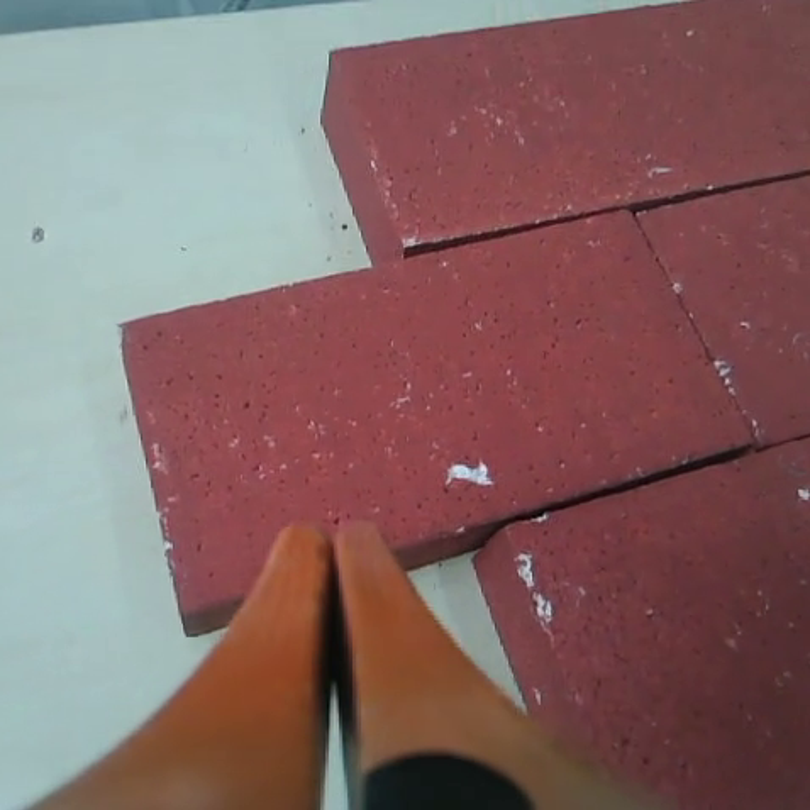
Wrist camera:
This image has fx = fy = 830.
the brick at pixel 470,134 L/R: right
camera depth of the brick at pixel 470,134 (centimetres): 39.6
